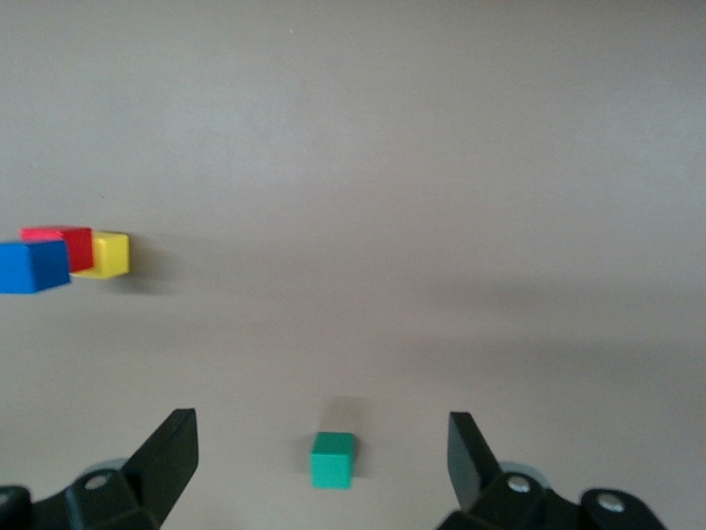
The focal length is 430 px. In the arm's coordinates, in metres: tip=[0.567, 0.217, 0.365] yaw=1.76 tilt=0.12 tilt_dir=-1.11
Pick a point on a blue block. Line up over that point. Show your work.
Blue block: at (33, 265)
Going straight down, the gripper lands at: (377, 271)
Offset right in the picture ≈ -0.326 m
Offset up in the picture ≈ 0.027 m
Picture right, in the arm's axes = (cos(yaw), sin(yaw)) = (cos(1.76), sin(1.76)) = (-0.188, 0.982)
Picture up, in the arm's axes = (-sin(yaw), cos(yaw)) = (-0.982, -0.188)
Move = offset right * picture right + offset up * picture up = -0.326 * (-0.188, 0.982) + 0.027 * (-0.982, -0.188) = (0.035, -0.325) m
New position = tip + move = (0.567, 0.217) + (0.035, -0.325) = (0.602, -0.108) m
Distance to move = sqrt(0.035^2 + (-0.325)^2) = 0.327 m
Already lined up (within 0.02 m)? 0.327 >= 0.02, so no
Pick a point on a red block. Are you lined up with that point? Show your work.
Red block: at (77, 236)
Going straight down, the gripper lands at: (377, 271)
Offset right in the picture ≈ -0.335 m
Offset up in the picture ≈ 0.049 m
Picture right, in the arm's axes = (cos(yaw), sin(yaw)) = (cos(1.76), sin(1.76)) = (-0.188, 0.982)
Picture up, in the arm's axes = (-sin(yaw), cos(yaw)) = (-0.982, -0.188)
Move = offset right * picture right + offset up * picture up = -0.335 * (-0.188, 0.982) + 0.049 * (-0.982, -0.188) = (0.015, -0.338) m
New position = tip + move = (0.567, 0.217) + (0.015, -0.338) = (0.582, -0.121) m
Distance to move = sqrt(0.015^2 + (-0.338)^2) = 0.338 m
Lined up (within 0.02 m)? 0.338 >= 0.02, so no
